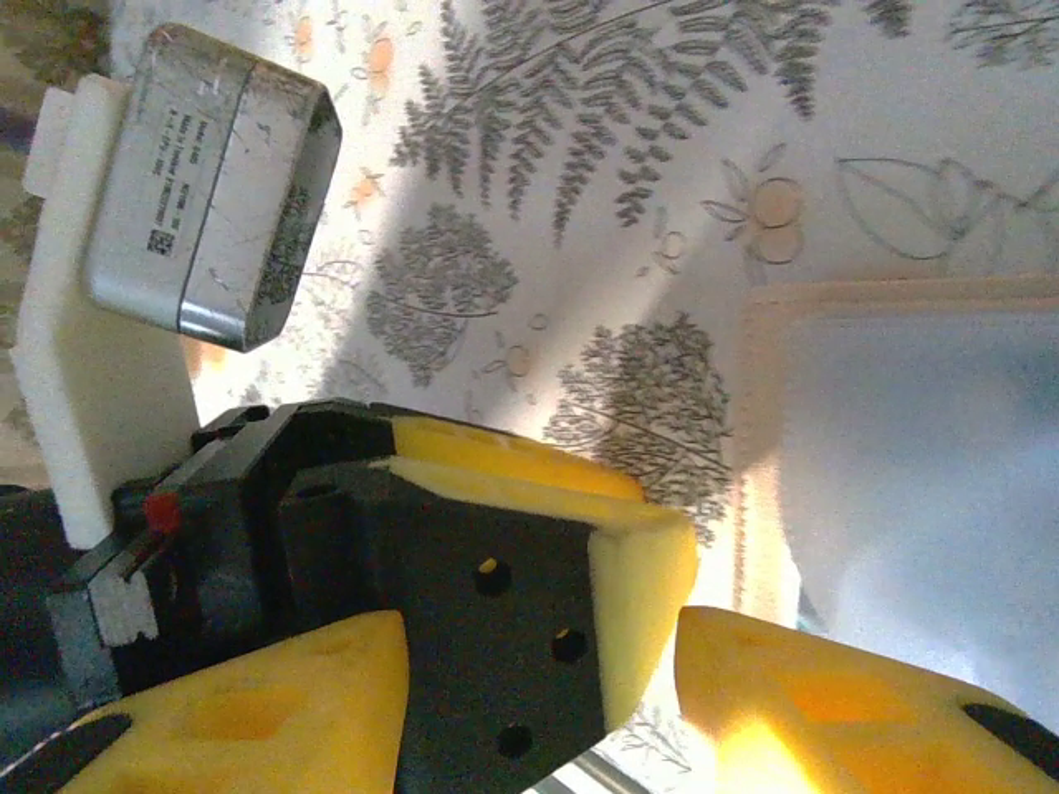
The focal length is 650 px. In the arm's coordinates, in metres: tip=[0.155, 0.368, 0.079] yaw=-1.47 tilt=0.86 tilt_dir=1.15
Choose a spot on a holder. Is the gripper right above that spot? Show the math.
Holder: at (925, 447)
Where the gripper would land: (588, 622)
Gap right in the image ≈ 0.035 m
Gap up in the image ≈ 0.026 m
Image right, in the arm's axes = (cos(yaw), sin(yaw)) = (cos(-1.47), sin(-1.47)) = (0.101, -0.995)
Image up, in the arm's axes = (-sin(yaw), cos(yaw)) = (0.995, 0.101)
Move = gap right * image right + gap up * image up = 0.035 * (0.101, -0.995) + 0.026 * (0.995, 0.101) = (0.029, -0.032) m
Goal = tip + move = (0.155, 0.368) + (0.029, -0.032) = (0.184, 0.336) m
Distance to move = sqrt(0.029^2 + (-0.032)^2) = 0.043 m
Lined up (within 0.02 m)? 0.043 >= 0.02, so no
